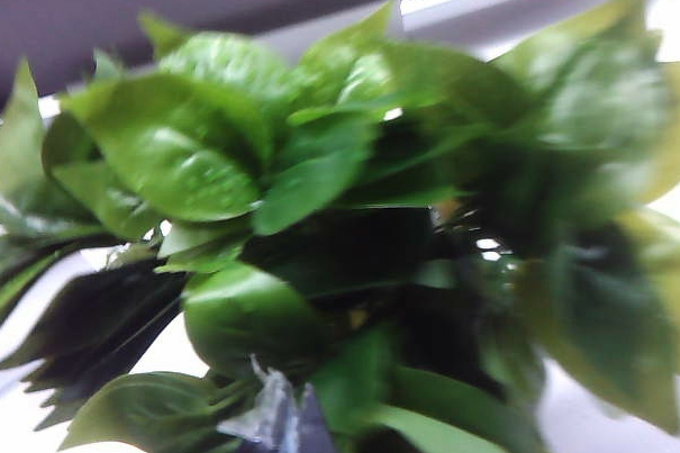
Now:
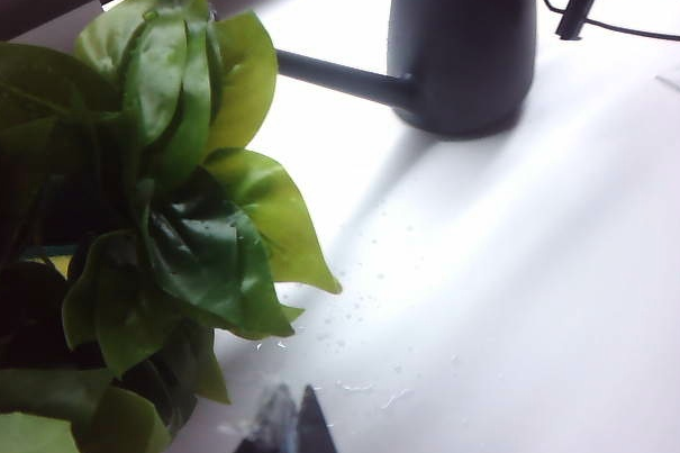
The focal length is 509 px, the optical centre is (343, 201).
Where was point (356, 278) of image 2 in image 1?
hidden
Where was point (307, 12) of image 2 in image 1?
hidden
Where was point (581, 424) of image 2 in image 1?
out of view
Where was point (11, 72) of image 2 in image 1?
[450, 79]
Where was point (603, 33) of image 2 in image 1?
out of view
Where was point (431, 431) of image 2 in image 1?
out of view
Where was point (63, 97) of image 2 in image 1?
[488, 113]
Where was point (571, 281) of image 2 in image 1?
out of view
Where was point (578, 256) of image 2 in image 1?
out of view
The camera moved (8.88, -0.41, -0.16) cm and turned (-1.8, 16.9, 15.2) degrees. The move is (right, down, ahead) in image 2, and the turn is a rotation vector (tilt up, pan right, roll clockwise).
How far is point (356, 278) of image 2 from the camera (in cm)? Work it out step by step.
Same point in image 1: hidden, so can't triangulate
Depth by eye ≈ 40.7 cm
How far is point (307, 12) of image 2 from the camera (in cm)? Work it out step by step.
Same point in image 1: hidden, so can't triangulate
Depth by eye ≈ 60.0 cm
